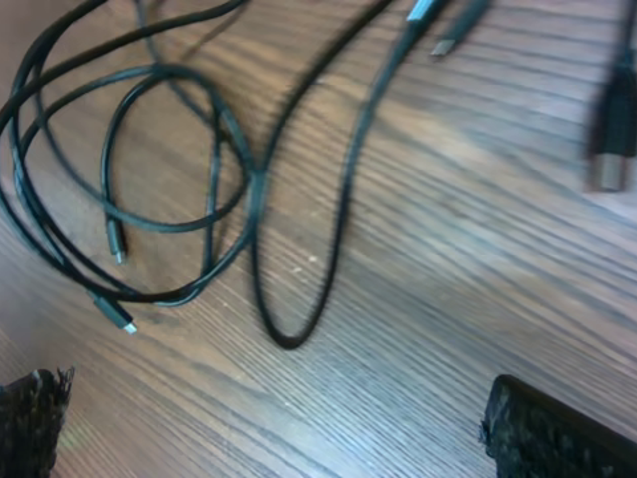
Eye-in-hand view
How far is the small plug at (613,145) from the end of the gripper fingers (inches)? Roughly is fine. Right now, the small plug at (613,145) is 6 inches from the gripper tips.
left or right of the jaws: the connector at (109,307) The side of the gripper that the connector at (109,307) is on is the left.
